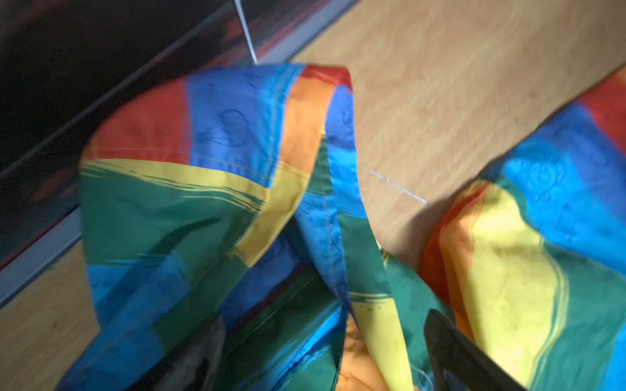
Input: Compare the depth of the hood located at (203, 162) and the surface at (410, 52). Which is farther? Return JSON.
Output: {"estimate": "surface at (410, 52)"}
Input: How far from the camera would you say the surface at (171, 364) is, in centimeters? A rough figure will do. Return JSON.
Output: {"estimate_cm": 6}
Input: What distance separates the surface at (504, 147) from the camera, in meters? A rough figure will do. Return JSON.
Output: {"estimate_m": 0.19}
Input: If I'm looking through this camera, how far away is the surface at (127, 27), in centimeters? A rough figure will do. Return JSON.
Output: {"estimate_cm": 12}
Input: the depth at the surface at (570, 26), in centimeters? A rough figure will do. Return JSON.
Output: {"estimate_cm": 23}
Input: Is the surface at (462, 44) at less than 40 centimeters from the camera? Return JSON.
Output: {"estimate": true}
